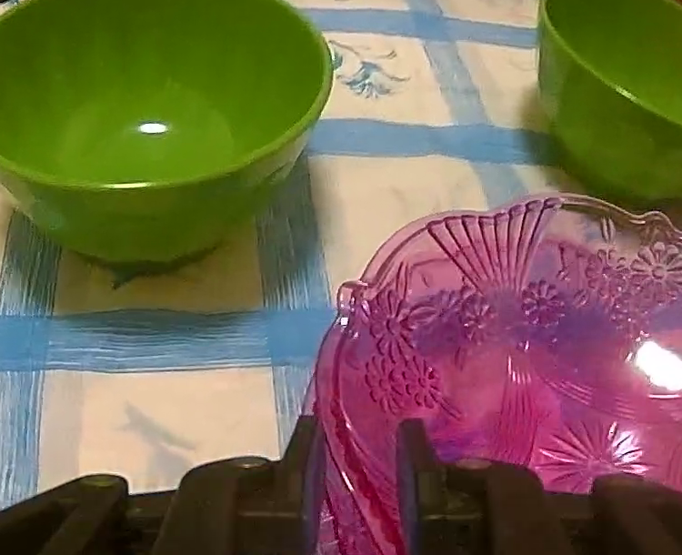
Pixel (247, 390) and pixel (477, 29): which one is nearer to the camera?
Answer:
pixel (247, 390)
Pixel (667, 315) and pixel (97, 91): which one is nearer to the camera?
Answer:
pixel (667, 315)
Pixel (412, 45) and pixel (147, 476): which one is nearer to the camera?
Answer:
pixel (147, 476)
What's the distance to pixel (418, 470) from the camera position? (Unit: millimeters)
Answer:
109
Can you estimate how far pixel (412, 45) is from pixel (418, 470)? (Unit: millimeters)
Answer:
344
